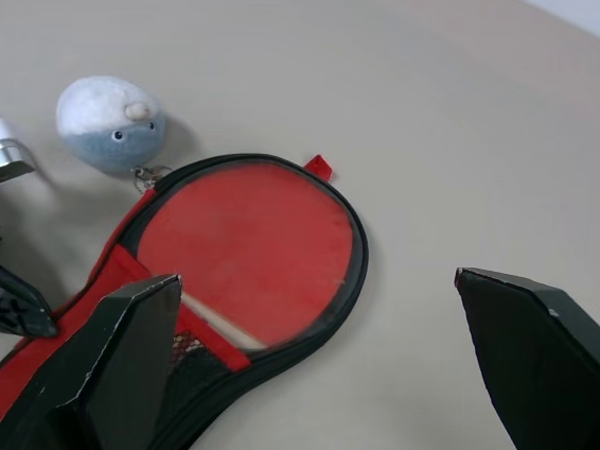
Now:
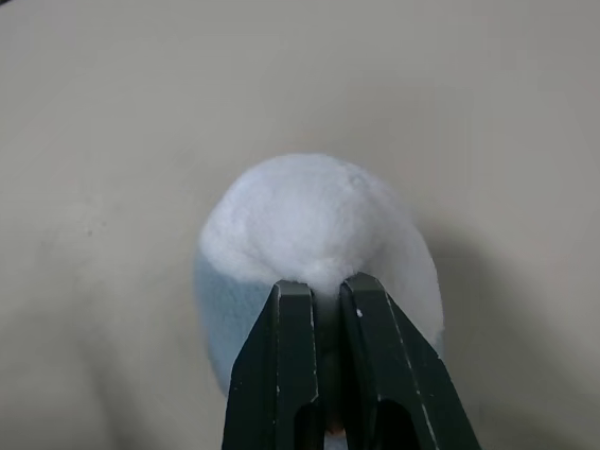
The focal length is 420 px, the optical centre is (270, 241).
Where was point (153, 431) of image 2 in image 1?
[9, 186]
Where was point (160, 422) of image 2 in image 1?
[13, 182]
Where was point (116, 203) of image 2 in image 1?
out of view
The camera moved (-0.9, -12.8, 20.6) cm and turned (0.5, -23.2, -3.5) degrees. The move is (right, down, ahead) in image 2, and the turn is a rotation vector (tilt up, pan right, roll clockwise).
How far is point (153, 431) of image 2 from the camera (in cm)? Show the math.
In image 1: (9, 186)
Lens distortion: small
With the camera's turn undone = (9, 186) rotated by (-0.5, 23.2, 3.5) degrees = (209, 188)
Parallax in y = 188 - 431 = -243 px
Pixels from centre = 188 - 241 = -53 px
Depth = (focal length * move down - pixels from centre * move ahead) / parallax = (420 * (-12.8) - (-53) * 20.6) / (-243) = (-5376 - (-1091.8)) / (-243) = -4284.2 / (-243) = 17.6 cm
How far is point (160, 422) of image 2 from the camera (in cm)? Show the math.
In image 1: (13, 182)
Lens distortion: small
With the camera's turn undone = (13, 182) rotated by (-0.5, 23.2, 3.5) degrees = (212, 185)
Parallax in y = 185 - 422 = -237 px
Pixels from centre = 185 - 241 = -56 px
Depth = (focal length * move down - pixels from centre * move ahead) / parallax = (420 * (-12.8) - (-56) * 20.6) / (-237) = (-5376 - (-1153.6)) / (-237) = -4222.4 / (-237) = 17.8 cm
